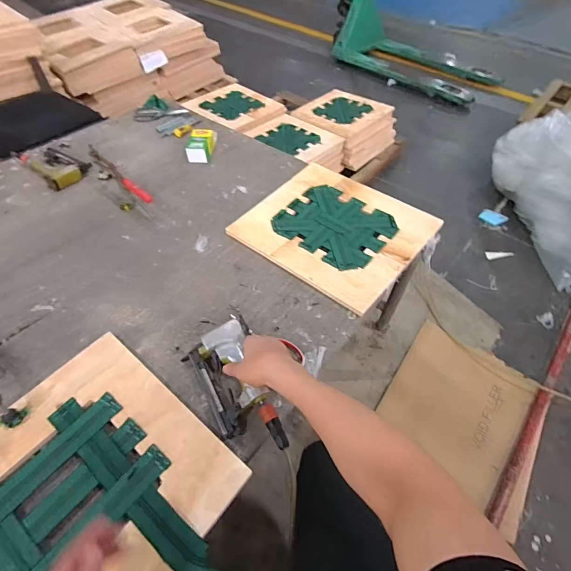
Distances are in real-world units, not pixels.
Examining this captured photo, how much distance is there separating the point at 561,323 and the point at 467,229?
0.59m

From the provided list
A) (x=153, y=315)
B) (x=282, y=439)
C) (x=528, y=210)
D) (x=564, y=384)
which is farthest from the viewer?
(x=528, y=210)

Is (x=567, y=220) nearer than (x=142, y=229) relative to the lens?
No

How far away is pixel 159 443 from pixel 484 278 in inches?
57.32

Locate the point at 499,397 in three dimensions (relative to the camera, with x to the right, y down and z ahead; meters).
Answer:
(0.715, 0.376, 1.160)

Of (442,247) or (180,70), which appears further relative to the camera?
(180,70)

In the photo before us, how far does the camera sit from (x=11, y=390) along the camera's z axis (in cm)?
64.2

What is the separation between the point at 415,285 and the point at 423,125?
1636 millimetres

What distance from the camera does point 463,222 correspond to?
69.31 inches

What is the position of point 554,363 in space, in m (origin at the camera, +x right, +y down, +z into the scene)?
(0.949, 0.275, 1.221)

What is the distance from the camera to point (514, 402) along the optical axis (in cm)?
115.2

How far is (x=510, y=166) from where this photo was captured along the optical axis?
1.78 m

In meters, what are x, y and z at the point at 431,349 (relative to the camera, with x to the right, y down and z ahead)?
(0.518, 0.227, 1.228)

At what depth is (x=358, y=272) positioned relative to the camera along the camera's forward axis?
81.5 centimetres

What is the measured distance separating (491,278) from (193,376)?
4.536 feet

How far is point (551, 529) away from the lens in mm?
961

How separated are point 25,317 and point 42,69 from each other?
1.52 m

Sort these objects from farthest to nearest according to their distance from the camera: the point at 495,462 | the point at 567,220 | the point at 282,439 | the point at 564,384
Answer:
the point at 567,220 > the point at 564,384 > the point at 495,462 > the point at 282,439

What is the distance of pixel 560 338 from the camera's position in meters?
1.31

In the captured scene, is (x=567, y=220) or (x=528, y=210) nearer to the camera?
(x=567, y=220)

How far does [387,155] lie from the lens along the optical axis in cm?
199.3

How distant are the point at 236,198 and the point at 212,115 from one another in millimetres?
992

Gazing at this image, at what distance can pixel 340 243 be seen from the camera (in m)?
0.88
